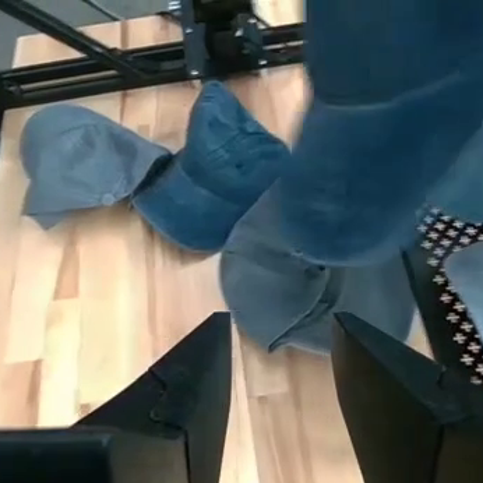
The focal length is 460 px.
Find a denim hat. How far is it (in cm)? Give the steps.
Pixel: (194, 200)
Edge pixels: (180, 152), (256, 199)
Size in pixels = √((256 - 180)² + (199 - 152)²) = 89 px
Actual size ≈ 11.7 cm
Depth = focal length · actual size / size in pixels = 460 · 11.7 / 89 = 60.5 cm
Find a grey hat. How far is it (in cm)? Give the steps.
Pixel: (286, 293)
Edge pixels: (225, 248), (400, 339)
Size in pixels = √((400 - 225)² + (339 - 248)²) = 197 px
Actual size ≈ 21.7 cm
Depth = focal length · actual size / size in pixels = 460 · 21.7 / 197 = 50.7 cm
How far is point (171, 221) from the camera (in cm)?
55.0
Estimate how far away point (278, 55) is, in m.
0.717
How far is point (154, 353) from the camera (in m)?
0.502
